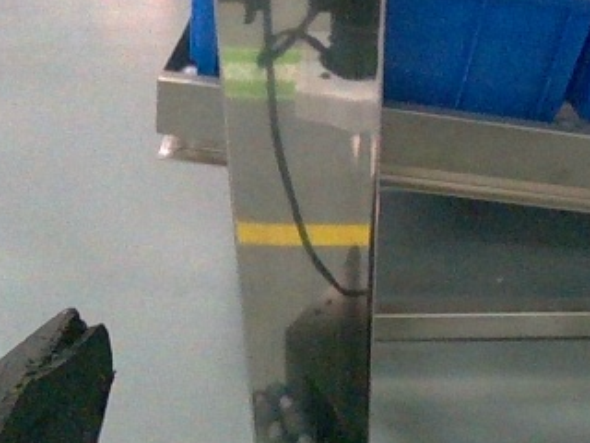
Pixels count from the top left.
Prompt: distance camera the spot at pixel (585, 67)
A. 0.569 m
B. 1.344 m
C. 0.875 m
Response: C. 0.875 m

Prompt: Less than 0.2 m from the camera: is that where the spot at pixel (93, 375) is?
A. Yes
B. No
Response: A. Yes

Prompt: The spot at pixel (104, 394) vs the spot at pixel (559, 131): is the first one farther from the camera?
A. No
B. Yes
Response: A. No

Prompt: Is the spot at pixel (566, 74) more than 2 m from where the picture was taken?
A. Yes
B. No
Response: B. No

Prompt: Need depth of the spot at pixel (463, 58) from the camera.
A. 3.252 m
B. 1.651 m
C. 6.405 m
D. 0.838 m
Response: D. 0.838 m

